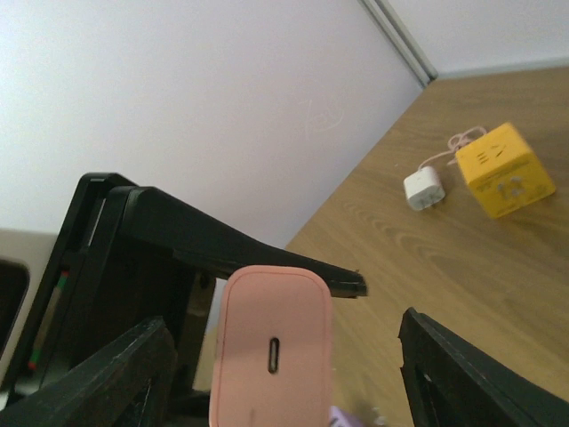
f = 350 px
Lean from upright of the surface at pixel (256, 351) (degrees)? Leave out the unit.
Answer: 28
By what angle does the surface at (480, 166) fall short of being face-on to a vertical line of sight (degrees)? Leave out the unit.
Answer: 1
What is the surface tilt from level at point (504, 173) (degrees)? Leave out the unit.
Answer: 88
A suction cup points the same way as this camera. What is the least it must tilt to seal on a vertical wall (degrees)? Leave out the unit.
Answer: 23
